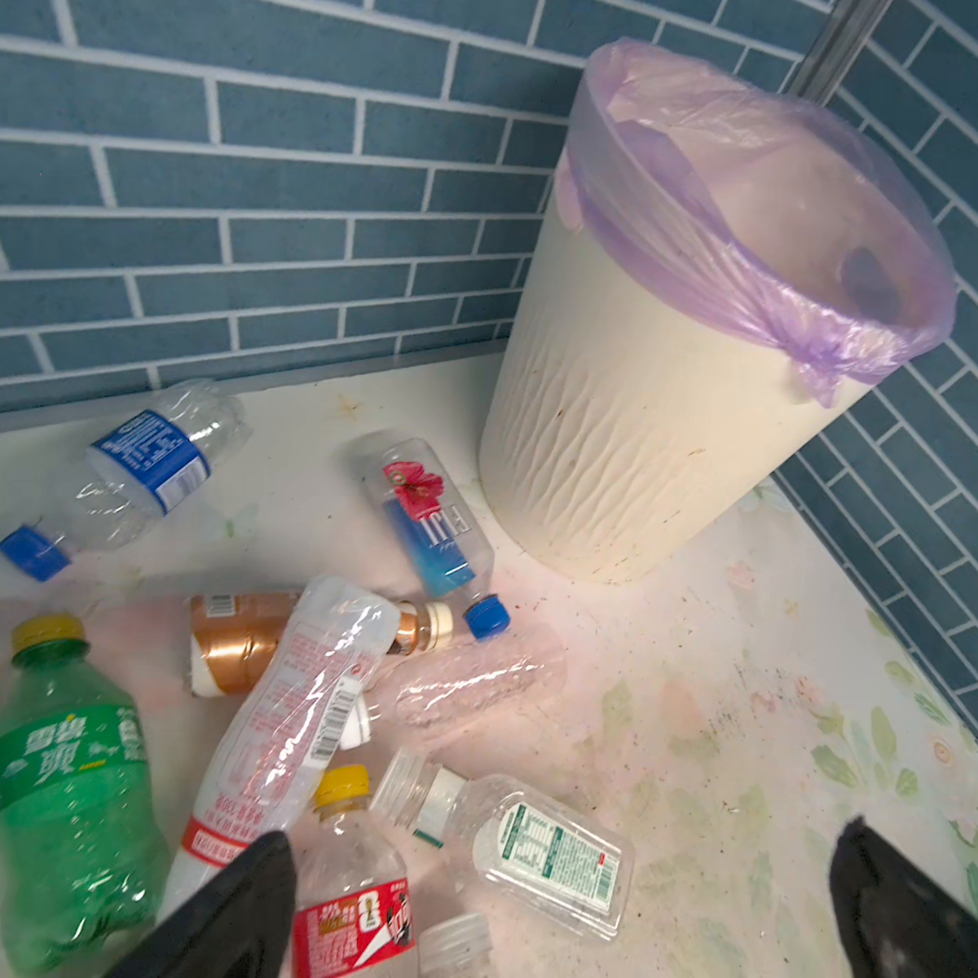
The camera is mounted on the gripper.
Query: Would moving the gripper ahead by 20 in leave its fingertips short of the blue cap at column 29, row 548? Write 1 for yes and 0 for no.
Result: 0
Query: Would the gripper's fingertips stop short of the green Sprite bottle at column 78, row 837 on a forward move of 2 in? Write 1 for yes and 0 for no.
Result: 1
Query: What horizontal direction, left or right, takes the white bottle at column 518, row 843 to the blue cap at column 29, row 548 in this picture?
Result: Left
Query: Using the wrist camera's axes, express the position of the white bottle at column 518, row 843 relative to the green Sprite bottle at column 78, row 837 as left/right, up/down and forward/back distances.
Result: 7.9 in right, then 1.6 in down, then 2.8 in forward
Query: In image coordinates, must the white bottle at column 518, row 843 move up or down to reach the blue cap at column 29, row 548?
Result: Up
